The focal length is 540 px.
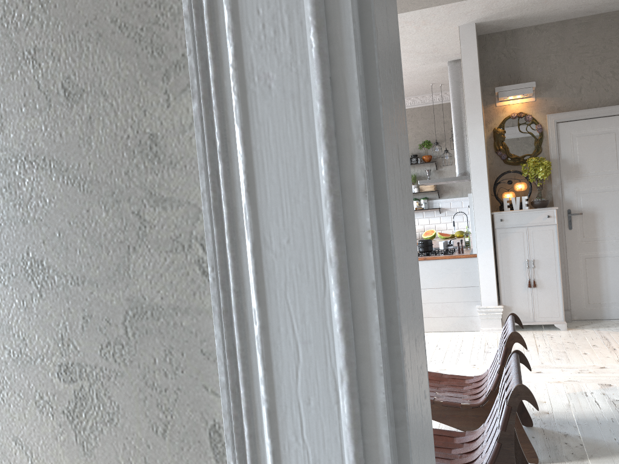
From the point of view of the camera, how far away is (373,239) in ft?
1.85

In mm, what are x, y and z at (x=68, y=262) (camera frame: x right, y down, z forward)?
(-348, 40, 705)

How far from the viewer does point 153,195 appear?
0.66 m

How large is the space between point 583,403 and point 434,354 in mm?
1672

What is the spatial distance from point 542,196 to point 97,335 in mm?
5933

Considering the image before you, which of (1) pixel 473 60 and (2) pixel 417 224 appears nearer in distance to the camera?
(1) pixel 473 60

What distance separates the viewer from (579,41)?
19.0 ft

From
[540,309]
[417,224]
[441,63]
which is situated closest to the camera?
[540,309]

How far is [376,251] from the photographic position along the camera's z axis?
57 centimetres

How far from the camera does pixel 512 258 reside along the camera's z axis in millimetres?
5717

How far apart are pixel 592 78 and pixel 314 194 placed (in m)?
6.12

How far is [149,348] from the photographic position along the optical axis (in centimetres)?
67

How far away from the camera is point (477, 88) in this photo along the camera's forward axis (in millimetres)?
5680

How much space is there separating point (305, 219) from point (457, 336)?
17.9 ft

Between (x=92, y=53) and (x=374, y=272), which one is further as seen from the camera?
(x=92, y=53)

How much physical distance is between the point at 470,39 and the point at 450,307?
2900 mm

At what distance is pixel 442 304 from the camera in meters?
5.97

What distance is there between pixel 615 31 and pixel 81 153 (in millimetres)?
6321

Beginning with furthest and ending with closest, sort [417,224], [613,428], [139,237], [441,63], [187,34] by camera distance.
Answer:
[417,224] > [441,63] > [613,428] > [139,237] > [187,34]

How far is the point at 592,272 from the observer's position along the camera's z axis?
5.85 meters

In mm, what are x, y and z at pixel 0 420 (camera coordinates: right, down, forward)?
(-468, 266, 756)

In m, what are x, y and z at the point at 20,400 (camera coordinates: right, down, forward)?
(-0.43, 0.23, 0.74)

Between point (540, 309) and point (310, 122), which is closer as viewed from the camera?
point (310, 122)
